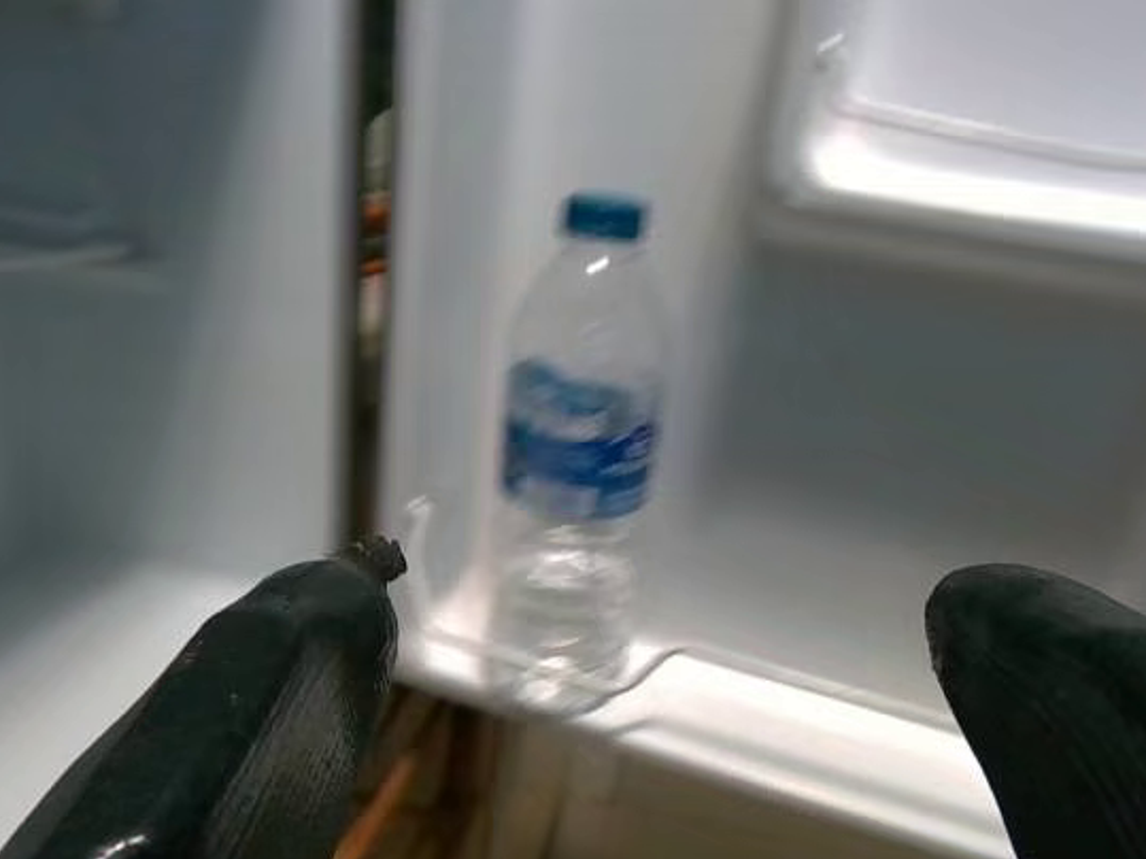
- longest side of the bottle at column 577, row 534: 22.3 cm
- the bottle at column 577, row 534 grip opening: 6.4 cm
